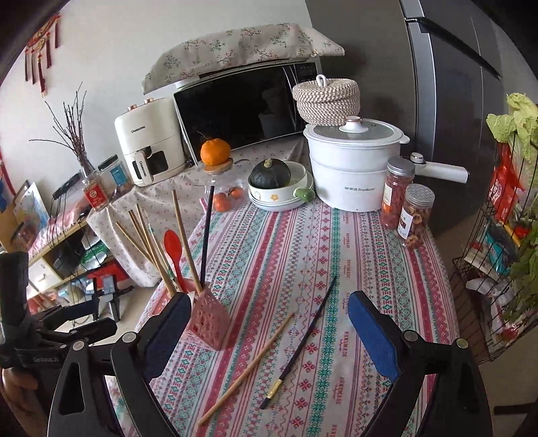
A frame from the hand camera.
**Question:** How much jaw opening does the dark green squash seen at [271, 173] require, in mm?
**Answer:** ~99 millimetres

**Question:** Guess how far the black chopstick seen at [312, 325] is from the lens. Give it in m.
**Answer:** ~0.286 metres

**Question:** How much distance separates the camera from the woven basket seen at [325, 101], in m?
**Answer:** ~0.358 metres

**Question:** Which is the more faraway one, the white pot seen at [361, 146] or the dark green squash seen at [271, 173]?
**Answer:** The dark green squash

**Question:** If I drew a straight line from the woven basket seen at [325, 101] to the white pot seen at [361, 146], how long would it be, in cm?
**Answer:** ~13.7 centimetres

